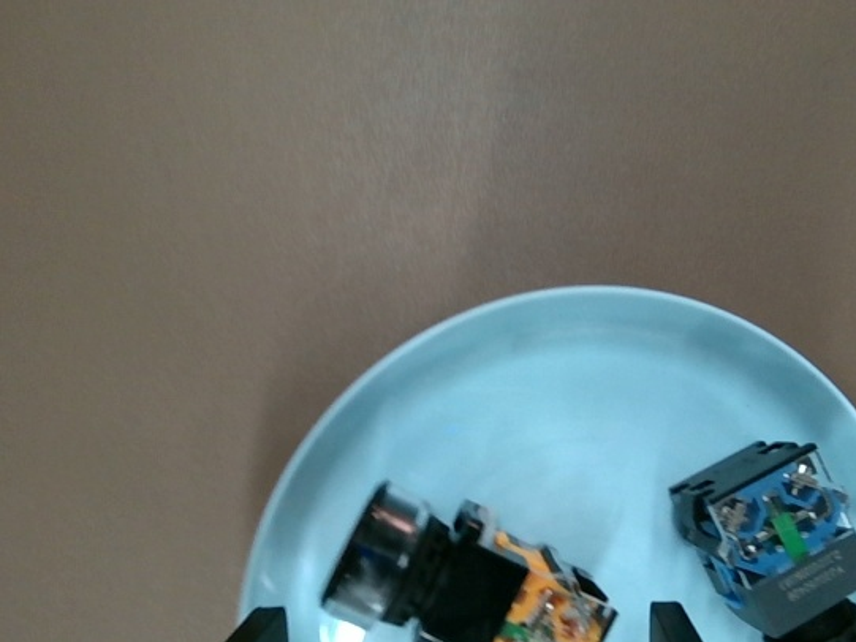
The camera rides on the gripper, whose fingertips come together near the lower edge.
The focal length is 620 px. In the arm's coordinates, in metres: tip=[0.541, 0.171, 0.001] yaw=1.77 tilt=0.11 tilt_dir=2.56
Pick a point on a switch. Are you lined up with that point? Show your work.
Switch: at (475, 608)
Going straight down, the gripper lands at: (472, 618)
Offset right in the picture ≈ 0.000 m
Offset up in the picture ≈ 0.007 m
Picture right, in the arm's axes = (cos(yaw), sin(yaw)) = (cos(1.77), sin(1.77)) = (-0.198, 0.980)
Picture up, in the arm's axes = (-sin(yaw), cos(yaw)) = (-0.980, -0.198)
Move = offset right · picture right + offset up · picture up = 0.000 · (-0.198, 0.980) + 0.007 · (-0.980, -0.198) = (-0.007, -0.001) m
Target = tip + move = (0.541, 0.171) + (-0.007, -0.001) = (0.534, 0.170) m
Distance to move = √((-0.007)² + (-0.001)²) = 0.007 m
Lined up (within 0.02 m)? 0.007 < 0.02, so yes
